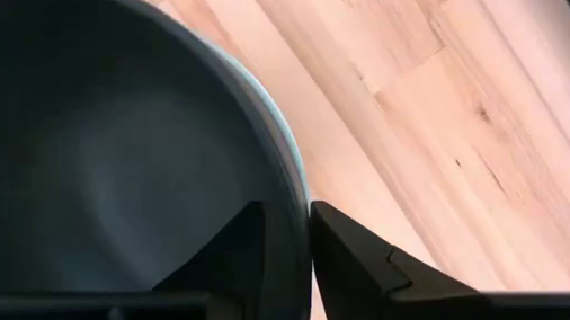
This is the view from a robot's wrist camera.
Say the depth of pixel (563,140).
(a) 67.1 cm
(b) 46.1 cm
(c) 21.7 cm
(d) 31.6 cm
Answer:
c
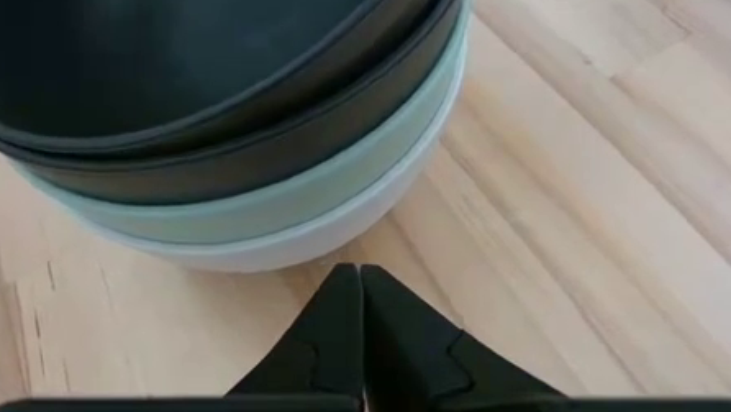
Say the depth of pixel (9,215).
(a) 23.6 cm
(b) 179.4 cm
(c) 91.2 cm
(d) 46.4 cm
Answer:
a
